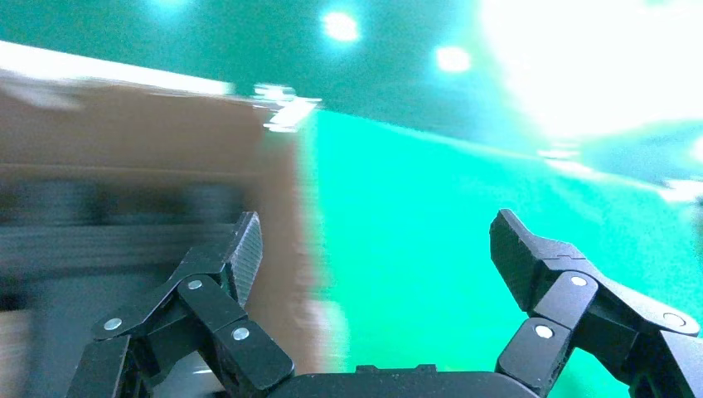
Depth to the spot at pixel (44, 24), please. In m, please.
0.39m
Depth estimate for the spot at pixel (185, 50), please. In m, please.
0.46m
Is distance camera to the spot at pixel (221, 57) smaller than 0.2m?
No
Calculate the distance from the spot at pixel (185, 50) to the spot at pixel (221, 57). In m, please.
0.04m
